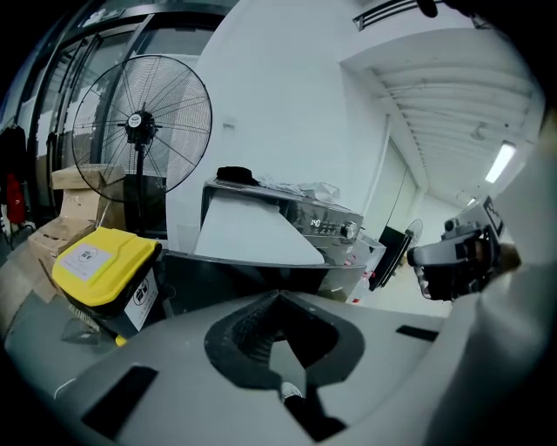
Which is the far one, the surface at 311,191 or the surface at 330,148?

The surface at 330,148

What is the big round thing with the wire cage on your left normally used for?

Blowing air to cool a space

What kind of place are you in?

An indoor workshop-like space

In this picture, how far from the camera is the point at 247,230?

Roughly 0.180 m

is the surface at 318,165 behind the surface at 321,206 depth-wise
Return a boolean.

True

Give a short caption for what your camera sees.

Fisheye view of a white-walled room with a yellow-lidded bin

